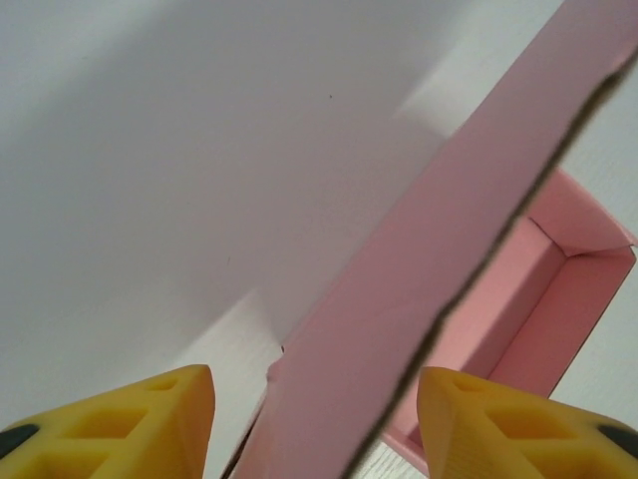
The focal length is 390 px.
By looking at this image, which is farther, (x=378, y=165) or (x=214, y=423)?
(x=378, y=165)

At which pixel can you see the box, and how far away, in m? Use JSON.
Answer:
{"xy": [559, 270], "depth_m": 0.234}

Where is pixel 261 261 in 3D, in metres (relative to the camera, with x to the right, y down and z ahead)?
(-0.028, 0.012, 0.206)

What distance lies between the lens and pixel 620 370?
0.780 feet

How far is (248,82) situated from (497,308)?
194mm

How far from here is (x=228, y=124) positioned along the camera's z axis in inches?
8.41

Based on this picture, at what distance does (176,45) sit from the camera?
8.43 inches

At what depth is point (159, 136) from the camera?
0.206 metres

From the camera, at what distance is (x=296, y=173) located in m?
0.217

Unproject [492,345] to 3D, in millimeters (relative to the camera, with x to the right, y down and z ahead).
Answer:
(102, 61, 224)

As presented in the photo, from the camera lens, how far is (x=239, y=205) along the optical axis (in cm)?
20.8

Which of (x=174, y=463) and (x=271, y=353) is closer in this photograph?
(x=174, y=463)

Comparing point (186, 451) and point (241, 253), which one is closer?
point (186, 451)

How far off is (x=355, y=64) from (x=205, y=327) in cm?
17.3

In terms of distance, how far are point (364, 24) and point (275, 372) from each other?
20.9 cm

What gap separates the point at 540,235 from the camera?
9.40 inches

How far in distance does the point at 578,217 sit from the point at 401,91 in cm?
12.2

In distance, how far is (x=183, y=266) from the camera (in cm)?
19.9
